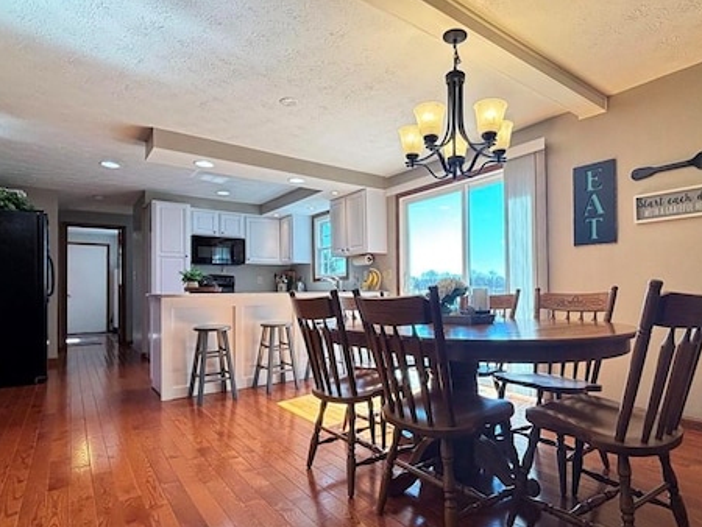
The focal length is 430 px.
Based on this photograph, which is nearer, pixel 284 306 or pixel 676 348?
pixel 676 348

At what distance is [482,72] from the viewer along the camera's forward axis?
285cm

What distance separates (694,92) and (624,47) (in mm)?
646

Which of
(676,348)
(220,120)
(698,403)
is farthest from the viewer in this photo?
(220,120)

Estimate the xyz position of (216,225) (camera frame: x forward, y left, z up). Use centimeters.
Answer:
(687, 205, 57)

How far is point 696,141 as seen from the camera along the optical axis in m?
2.65

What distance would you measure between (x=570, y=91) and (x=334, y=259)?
169 inches

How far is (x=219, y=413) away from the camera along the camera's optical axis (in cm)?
334

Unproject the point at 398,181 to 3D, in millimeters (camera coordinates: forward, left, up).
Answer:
(5293, -606, 992)

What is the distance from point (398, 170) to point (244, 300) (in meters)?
2.37

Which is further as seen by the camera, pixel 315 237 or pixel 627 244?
pixel 315 237

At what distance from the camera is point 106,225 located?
7.74 m

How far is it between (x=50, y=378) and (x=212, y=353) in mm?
2309

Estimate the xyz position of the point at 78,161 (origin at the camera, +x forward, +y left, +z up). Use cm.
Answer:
(497, 292, 109)

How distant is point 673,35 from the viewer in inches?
93.1

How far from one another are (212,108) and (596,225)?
3.09 metres

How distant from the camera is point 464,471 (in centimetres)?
190

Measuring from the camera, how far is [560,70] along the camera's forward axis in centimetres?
277

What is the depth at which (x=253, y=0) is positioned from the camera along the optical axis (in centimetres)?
219

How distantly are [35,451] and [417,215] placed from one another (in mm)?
4041

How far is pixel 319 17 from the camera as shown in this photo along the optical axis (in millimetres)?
2307

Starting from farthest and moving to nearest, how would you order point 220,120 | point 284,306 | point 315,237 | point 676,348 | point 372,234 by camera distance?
point 315,237, point 372,234, point 284,306, point 220,120, point 676,348

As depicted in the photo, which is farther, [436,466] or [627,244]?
[627,244]
